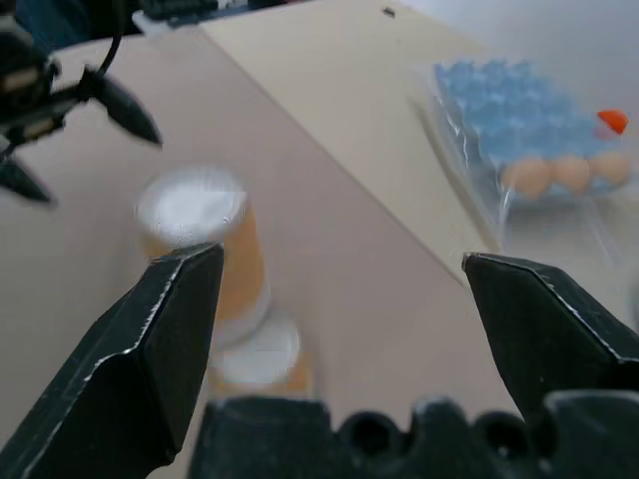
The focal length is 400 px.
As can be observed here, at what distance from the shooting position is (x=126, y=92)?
10.21 inches

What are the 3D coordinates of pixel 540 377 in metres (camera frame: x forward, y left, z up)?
(0.071, -0.041, -0.025)

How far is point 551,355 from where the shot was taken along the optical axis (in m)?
0.068

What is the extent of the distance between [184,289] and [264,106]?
521 mm

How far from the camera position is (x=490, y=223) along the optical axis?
42.1 centimetres

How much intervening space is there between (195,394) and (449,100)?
49.6 cm

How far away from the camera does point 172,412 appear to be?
65 millimetres

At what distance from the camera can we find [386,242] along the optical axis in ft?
1.326

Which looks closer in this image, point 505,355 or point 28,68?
point 505,355

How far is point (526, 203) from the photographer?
394 millimetres

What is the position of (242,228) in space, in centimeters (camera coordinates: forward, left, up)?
(19.0, 3.5, 0.5)

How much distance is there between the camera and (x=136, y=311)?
0.063 m

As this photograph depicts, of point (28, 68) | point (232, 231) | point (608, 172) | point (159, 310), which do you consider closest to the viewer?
point (159, 310)

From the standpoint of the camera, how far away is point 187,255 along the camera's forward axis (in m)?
0.081

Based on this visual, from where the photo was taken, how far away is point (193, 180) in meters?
0.197

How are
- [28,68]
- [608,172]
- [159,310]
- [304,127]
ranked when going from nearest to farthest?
1. [159,310]
2. [28,68]
3. [608,172]
4. [304,127]

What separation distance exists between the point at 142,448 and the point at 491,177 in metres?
0.422

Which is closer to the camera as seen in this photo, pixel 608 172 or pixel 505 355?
pixel 505 355

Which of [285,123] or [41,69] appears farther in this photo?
[285,123]

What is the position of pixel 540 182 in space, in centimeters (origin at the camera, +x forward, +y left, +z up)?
(39.3, -22.7, 5.6)

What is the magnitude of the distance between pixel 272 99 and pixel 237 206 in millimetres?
421

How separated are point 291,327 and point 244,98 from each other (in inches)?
16.50

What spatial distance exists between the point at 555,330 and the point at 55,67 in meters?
0.293
